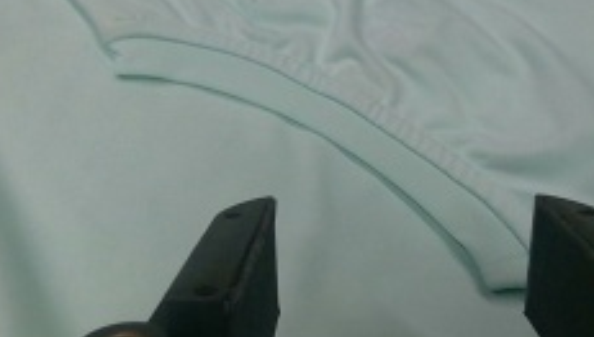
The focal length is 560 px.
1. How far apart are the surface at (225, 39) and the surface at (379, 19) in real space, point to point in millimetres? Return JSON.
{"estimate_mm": 48}
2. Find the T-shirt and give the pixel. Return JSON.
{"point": [387, 47]}
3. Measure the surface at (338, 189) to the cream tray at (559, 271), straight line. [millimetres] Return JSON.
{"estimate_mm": null}
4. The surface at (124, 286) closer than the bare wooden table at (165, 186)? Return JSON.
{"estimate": null}
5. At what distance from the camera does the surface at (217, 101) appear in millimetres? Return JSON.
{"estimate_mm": 165}
